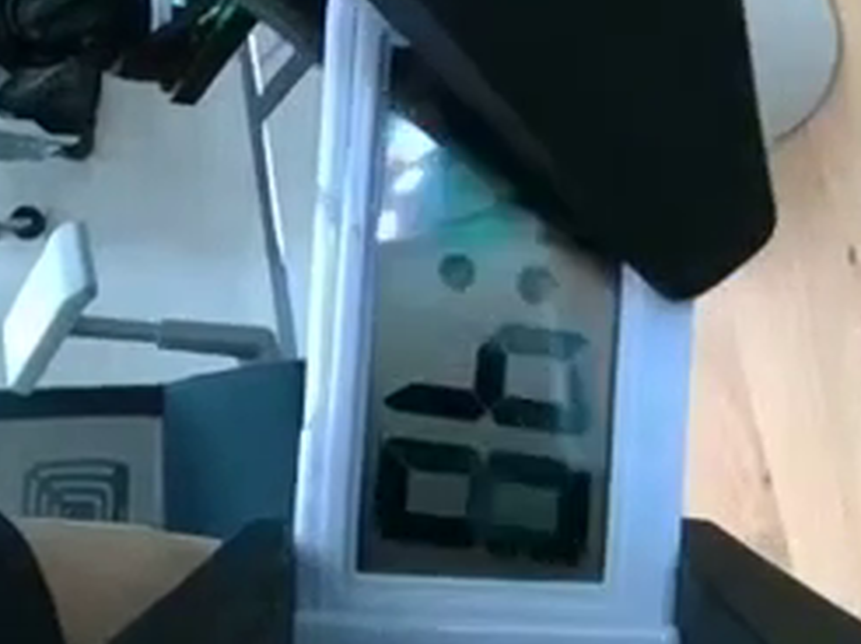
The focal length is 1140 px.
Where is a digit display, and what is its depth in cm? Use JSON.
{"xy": [495, 327], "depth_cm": 9.8}
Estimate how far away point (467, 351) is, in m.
0.097
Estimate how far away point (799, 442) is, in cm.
35.4
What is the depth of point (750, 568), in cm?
9.3
